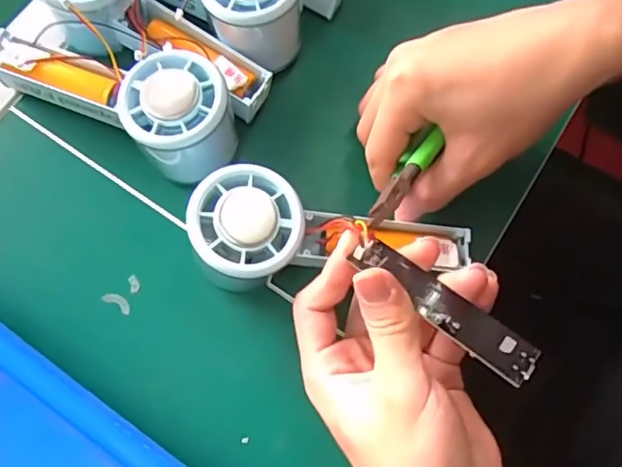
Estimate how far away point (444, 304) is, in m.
0.248
